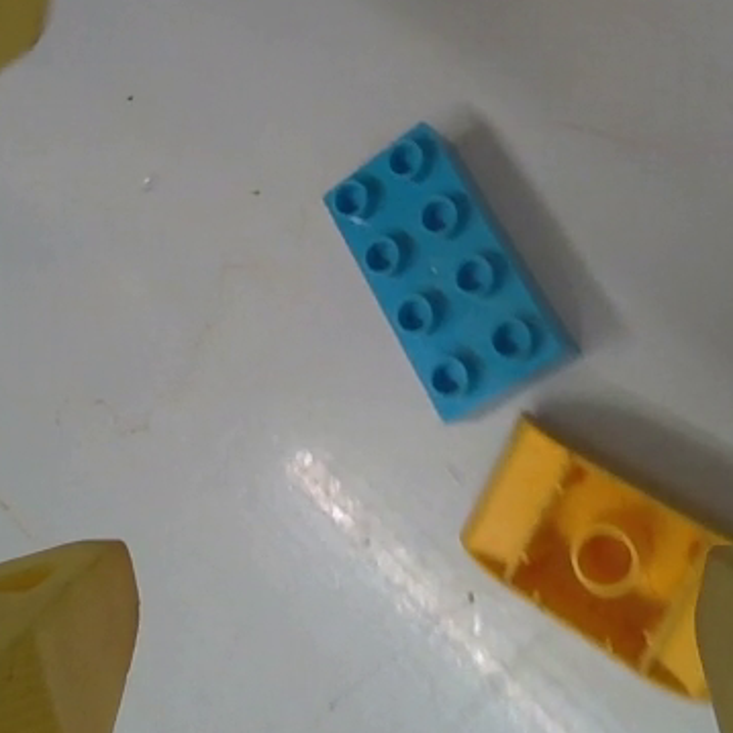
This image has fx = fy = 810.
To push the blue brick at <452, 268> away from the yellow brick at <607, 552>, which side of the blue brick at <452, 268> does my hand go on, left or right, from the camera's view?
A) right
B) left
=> A) right
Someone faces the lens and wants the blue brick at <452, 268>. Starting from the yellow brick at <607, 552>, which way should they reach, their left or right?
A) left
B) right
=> B) right
